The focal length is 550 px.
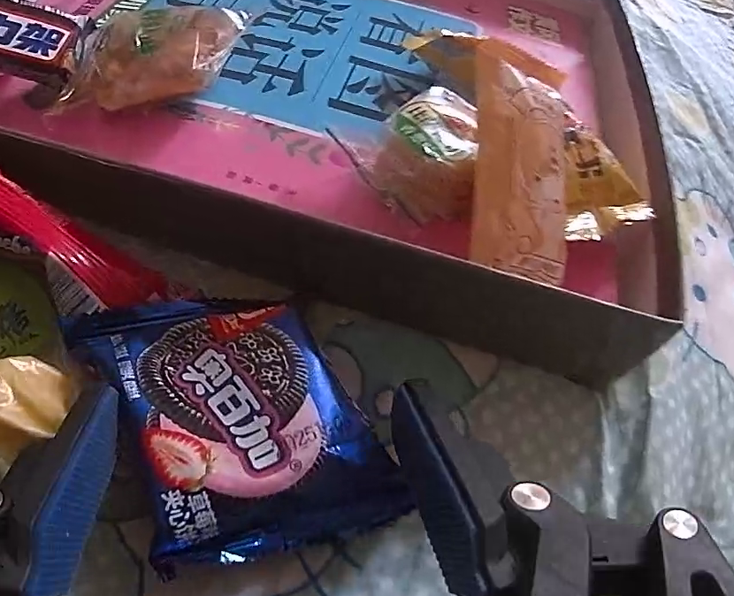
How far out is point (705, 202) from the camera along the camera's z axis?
0.21 meters

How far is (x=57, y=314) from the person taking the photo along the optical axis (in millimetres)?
136

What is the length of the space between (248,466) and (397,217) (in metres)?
0.09

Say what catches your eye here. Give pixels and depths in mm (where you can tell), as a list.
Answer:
- red foil wafer packet (3, 207): 119 mm
- pink glossy book (268, 145): 180 mm
- clear-wrapped cracker pack (162, 57)
- cartoon-print bedspread (710, 516)
- shallow grey cardboard box (445, 291): 138 mm
- blue cookie packet (250, 419): 116 mm

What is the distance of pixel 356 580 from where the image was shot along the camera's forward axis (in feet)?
0.39

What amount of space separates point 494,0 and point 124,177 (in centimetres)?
22.8

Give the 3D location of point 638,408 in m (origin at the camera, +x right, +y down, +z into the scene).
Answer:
(0.084, 0.034, 0.149)

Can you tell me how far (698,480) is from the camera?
0.14 m

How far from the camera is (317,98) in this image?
0.644 feet

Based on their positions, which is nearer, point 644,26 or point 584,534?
point 584,534

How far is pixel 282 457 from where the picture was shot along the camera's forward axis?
0.11 metres

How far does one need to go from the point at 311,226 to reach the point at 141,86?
0.294 ft

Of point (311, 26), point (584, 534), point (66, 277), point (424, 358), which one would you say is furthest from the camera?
point (311, 26)

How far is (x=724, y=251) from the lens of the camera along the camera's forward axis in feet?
0.66

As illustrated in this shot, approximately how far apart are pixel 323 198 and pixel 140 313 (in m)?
0.07

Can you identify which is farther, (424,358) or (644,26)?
(644,26)

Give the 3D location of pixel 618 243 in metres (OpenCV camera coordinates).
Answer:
(0.084, -0.016, 0.166)

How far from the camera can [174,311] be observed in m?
0.12
